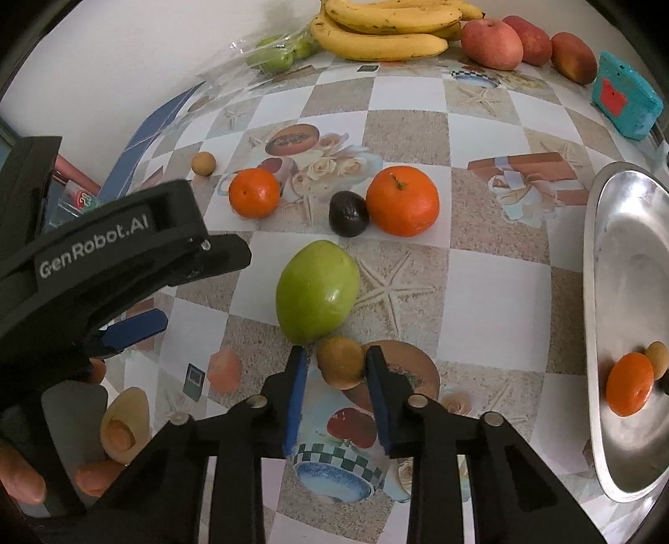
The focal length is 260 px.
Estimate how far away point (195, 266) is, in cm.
8.3
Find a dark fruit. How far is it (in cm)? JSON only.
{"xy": [348, 214], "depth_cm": 13.6}
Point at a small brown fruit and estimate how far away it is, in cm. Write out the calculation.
Position in the image: (339, 361)
Opposite edges: (340, 335), (340, 389)
Span in the image = 389 - 335 = 54 px
Physical span ~ 2.5 cm
Distance from the camera = focal length * physical span / span in the image = 260 * 2.5 / 54 = 12.0 cm
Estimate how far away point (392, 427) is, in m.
0.069
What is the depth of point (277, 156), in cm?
19.6
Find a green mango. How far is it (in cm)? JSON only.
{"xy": [317, 291], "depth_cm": 11.5}
